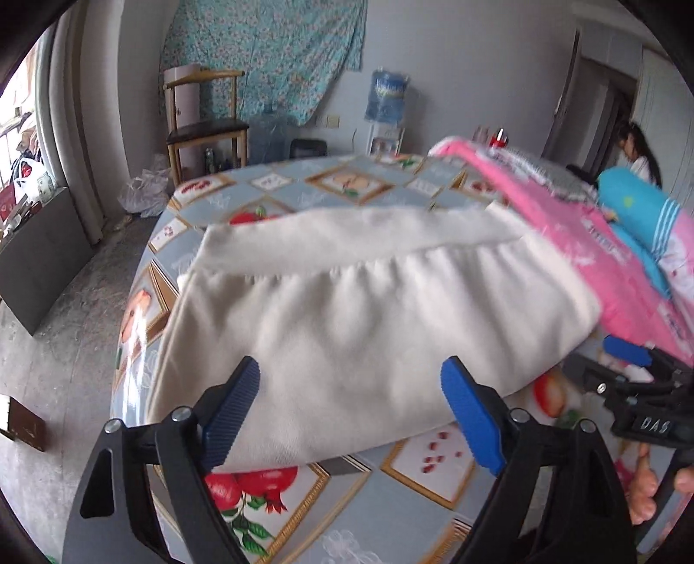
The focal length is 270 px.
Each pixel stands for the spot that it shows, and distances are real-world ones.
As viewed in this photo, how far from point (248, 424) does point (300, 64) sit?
190.7cm

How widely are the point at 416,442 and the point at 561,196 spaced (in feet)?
3.026

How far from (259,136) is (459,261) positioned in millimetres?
1607

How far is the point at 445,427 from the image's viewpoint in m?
0.177

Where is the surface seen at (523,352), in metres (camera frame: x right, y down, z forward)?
(0.162, 0.056, 0.201)

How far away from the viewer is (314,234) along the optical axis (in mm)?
269

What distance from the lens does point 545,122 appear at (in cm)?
158.6

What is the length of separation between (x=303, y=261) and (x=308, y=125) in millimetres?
1748

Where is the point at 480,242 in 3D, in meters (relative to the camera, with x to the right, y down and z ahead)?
(0.164, -0.061, 0.295)

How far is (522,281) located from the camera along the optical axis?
26.5cm

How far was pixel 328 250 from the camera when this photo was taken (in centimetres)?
25.8

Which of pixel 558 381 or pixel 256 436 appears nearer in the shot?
pixel 256 436

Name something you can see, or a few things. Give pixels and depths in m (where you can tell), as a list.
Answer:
- dark board (39, 260)
- wooden chair (204, 122)
- fruit-patterned table cover (391, 499): 0.136 m
- pink blanket (586, 243)
- person (638, 148)
- cream garment (369, 313): 0.214 m

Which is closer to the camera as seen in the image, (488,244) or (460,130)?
(488,244)

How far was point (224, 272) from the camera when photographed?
21.7cm

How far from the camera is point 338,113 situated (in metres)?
1.557

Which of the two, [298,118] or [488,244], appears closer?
[488,244]

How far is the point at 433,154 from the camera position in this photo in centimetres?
75.2
